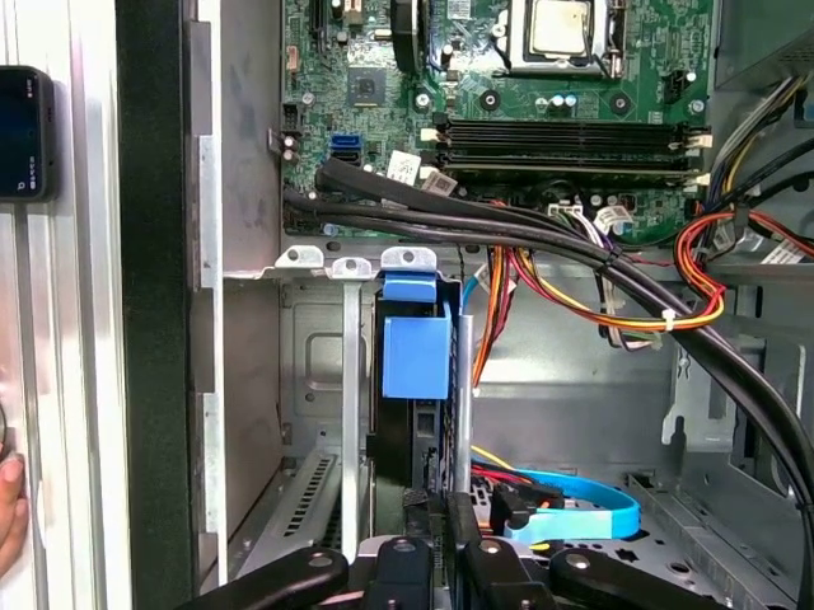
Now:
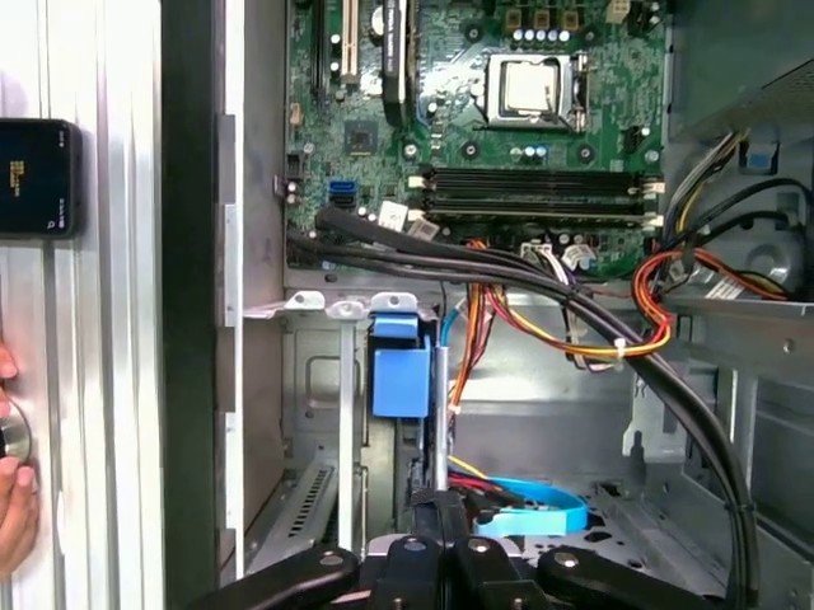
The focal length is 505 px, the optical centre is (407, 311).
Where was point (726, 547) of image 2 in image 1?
[787, 549]
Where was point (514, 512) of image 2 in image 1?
[552, 513]
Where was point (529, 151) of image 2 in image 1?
[557, 101]
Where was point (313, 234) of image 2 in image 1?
[313, 195]
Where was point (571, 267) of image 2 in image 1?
[604, 232]
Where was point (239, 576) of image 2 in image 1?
[223, 582]
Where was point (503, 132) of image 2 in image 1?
[526, 80]
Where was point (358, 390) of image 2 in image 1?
[364, 370]
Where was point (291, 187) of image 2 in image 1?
[288, 142]
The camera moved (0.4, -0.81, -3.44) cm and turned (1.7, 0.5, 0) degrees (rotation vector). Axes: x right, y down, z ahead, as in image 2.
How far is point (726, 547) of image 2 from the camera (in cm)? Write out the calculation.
In image 1: (787, 549)
Lens distortion: small
Corrected for the turn = (787, 549) rotated by (-1.7, -0.5, 0) degrees = (786, 566)
Disparity in x = 786 - 726 = 60 px
Pixels from centre = 786 - 407 = 379 px
Depth = (focal length × move right - pixels from centre × move ahead) / disparity = (505 × 0.4 - 379 × (-3.44)) / 60 = (202 - (-1303.76)) / 60 = 1505.76 / 60 = 25.1 cm
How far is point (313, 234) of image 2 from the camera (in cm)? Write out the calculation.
In image 1: (313, 195)
Lens distortion: small
Corrected for the turn = (313, 195) rotated by (-1.7, -0.5, 0) degrees = (309, 210)
Disparity in y = 210 - 234 = -24 px
Pixels from centre = 210 - 311 = -101 px
Depth = (focal length × move down - pixels from centre × move ahead) / disparity = (505 × (-0.81) - (-101) × (-3.44)) / (-24) = (-409.05 - 347.44) / (-24) = -756.49 / (-24) = 31.5 cm
